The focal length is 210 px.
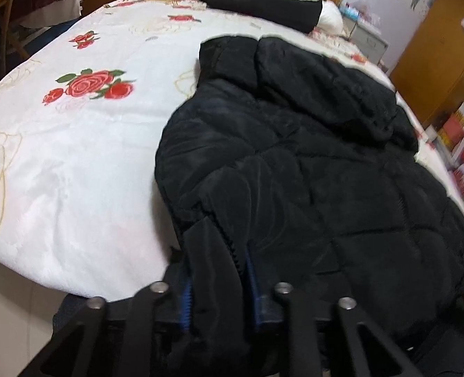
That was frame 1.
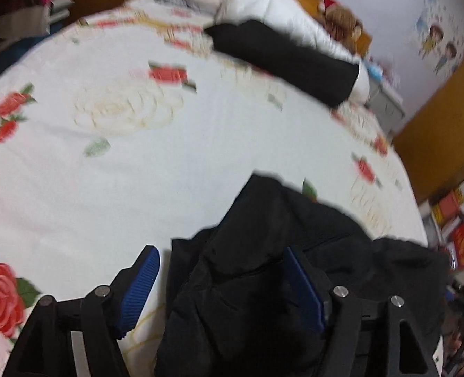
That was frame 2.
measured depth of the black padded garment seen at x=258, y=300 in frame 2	6 inches
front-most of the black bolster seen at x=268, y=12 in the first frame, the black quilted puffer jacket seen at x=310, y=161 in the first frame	the black quilted puffer jacket
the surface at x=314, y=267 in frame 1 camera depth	5 inches
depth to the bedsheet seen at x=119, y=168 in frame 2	9 inches
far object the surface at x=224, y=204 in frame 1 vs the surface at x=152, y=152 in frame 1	the surface at x=152, y=152 in frame 1
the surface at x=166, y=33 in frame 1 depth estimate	17 inches
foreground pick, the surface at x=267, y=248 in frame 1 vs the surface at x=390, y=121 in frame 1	the surface at x=267, y=248 in frame 1
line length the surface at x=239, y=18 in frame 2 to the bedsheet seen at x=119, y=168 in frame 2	33 inches
